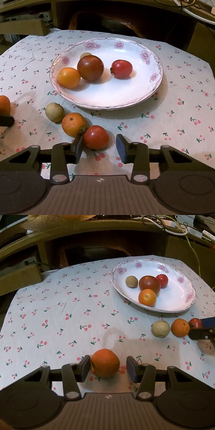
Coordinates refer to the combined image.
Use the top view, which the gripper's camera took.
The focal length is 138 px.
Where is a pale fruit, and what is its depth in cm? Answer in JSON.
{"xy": [54, 112], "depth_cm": 17.9}
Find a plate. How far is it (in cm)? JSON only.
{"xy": [137, 92], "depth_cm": 20.3}
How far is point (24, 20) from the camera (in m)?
0.365
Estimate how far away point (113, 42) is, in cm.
26.9
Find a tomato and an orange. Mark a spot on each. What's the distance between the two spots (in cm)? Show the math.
Tomato: pixel (95, 137), depth ≈ 14.0 cm
Orange: pixel (73, 123), depth ≈ 16.3 cm
Difference across the image ≈ 2.9 cm
Depth difference = 16.3 − 14.0 = 2.3 cm
Total distance = √(difference across the image² + depth difference²) = √(2.9² + 2.3²) = 3.7 cm
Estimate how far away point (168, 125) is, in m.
0.179
